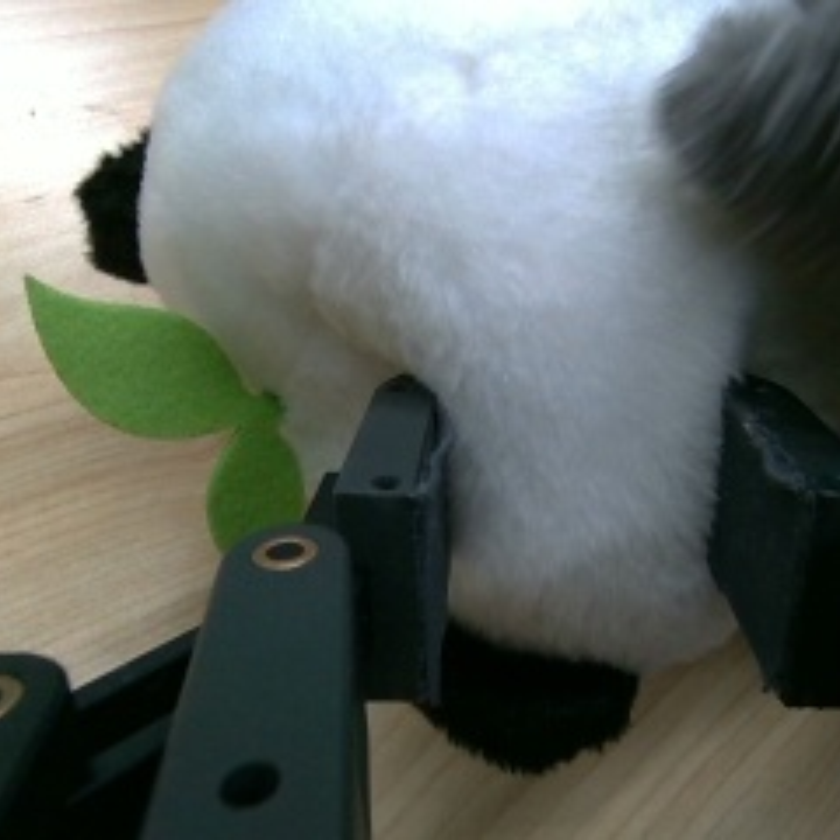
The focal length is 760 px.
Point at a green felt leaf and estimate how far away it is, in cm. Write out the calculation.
Pixel: (148, 372)
Edge pixels: (45, 346), (276, 404)
Size in the image = sqrt((276 - 45)^2 + (404 - 346)^2) = 238 px
Physical size ≈ 3.5 cm
Distance = focal length * physical size / size in the image = 760 * 3.5 / 238 = 11.2 cm
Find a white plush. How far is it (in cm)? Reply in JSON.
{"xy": [425, 215], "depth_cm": 10.4}
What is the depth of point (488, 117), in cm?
10.5
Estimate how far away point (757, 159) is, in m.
0.095
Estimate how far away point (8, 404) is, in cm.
16.3
